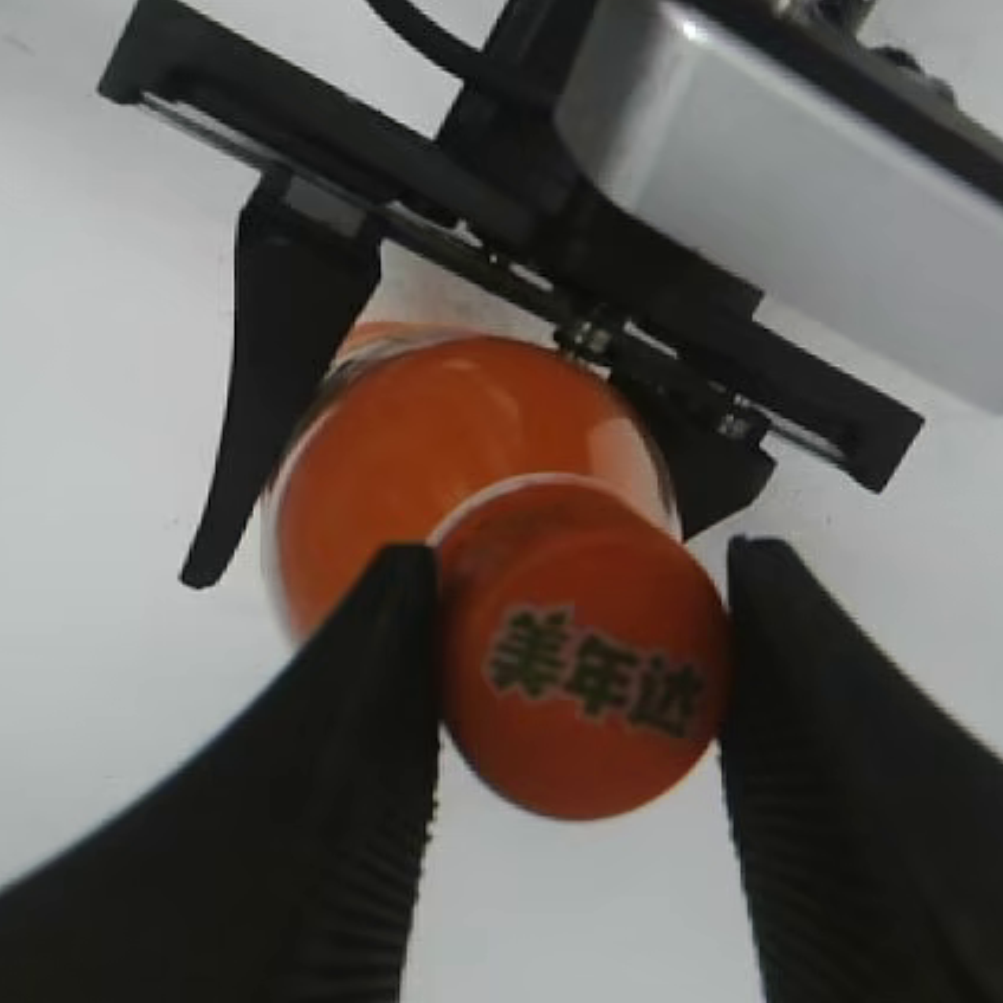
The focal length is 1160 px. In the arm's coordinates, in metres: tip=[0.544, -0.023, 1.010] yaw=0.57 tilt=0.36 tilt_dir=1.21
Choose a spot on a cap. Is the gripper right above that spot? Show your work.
Cap: at (590, 684)
Going straight down, the gripper lands at: (587, 635)
Gap right in the picture ~ -0.003 m
Gap up in the picture ~ 0.001 m
Picture right, in the arm's axes = (cos(yaw), sin(yaw)) = (cos(0.57), sin(0.57)) = (0.842, 0.540)
Picture up, in the arm's axes = (-sin(yaw), cos(yaw)) = (-0.540, 0.842)
Move = gap right * picture right + gap up * picture up = -0.003 * (0.842, 0.540) + 0.001 * (-0.540, 0.842) = (-0.003, -0.001) m
Goal = tip + move = (0.544, -0.023) + (-0.003, -0.001) = (0.541, -0.024) m
Distance to move = sqrt((-0.003)**2 + (-0.001)**2) = 0.003 m
Lined up (within 0.02 m)? 0.003 < 0.02, so yes
